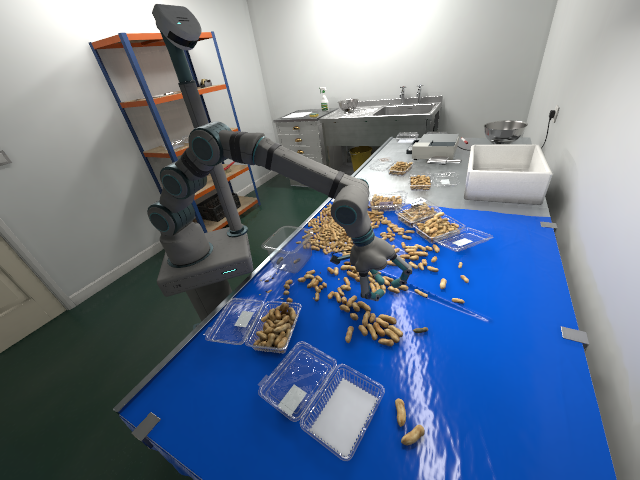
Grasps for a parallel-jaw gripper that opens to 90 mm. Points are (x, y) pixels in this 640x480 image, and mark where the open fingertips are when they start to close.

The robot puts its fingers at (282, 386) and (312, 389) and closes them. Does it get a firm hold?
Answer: No

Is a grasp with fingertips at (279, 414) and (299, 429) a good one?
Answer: No

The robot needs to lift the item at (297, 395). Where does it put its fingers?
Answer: [[278, 400], [309, 405]]

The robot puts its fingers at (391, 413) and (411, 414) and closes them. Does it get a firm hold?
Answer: Yes

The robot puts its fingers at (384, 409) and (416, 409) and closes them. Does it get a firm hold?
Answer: Yes

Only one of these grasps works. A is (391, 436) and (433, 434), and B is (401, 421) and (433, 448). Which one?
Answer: A

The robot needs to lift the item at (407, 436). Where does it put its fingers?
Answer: [[408, 427], [420, 448]]

